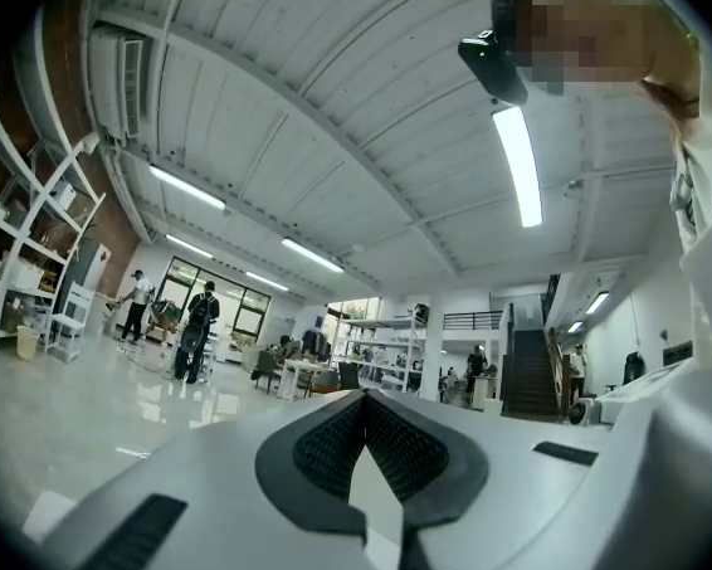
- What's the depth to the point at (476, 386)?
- Seen from the camera, the point at (476, 386) lies at a depth of 3.42 metres.
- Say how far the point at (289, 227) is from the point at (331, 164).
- The 3D distance between the point at (289, 227) and the point at (331, 164) comes to 1.53 metres.
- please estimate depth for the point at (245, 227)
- Looking through the camera, the point at (245, 227) is about 3.35 metres away.
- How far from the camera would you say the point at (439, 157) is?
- The distance between the lens and the point at (439, 157) is 1.56 metres.
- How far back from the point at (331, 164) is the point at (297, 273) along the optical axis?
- The depth offset of the point at (297, 273) relative to the point at (331, 164) is 3.08 metres.
